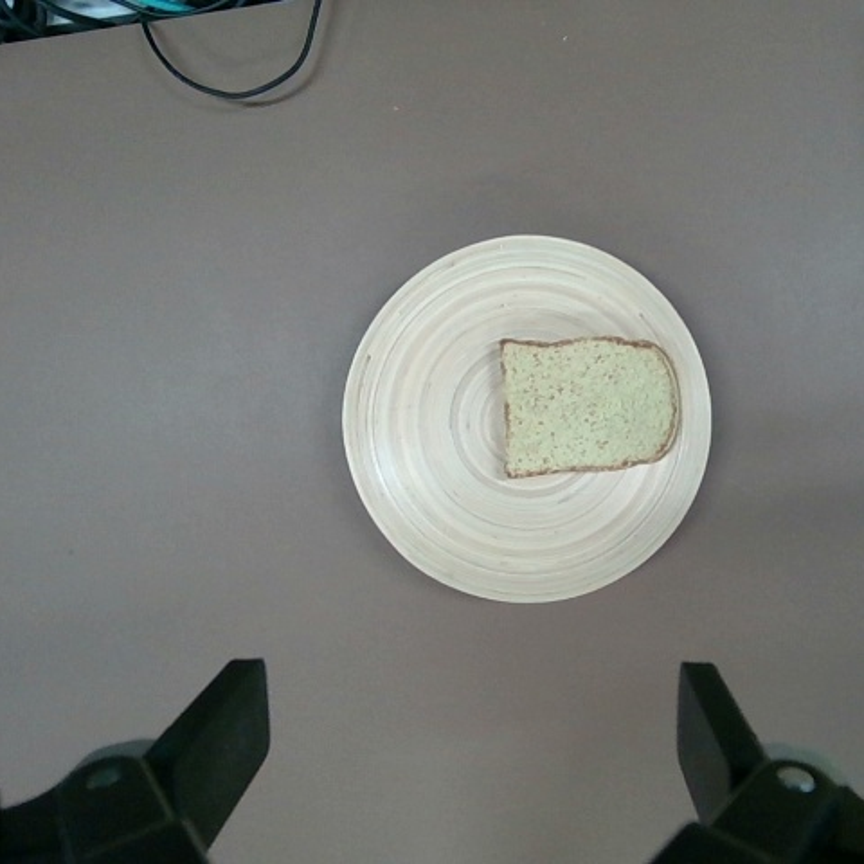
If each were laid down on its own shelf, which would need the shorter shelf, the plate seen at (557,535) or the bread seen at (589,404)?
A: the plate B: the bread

B

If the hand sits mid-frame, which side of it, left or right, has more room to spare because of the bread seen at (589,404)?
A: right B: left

B

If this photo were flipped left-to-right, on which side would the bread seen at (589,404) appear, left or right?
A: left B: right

A

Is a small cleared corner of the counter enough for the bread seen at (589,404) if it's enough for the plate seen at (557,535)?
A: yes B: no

A

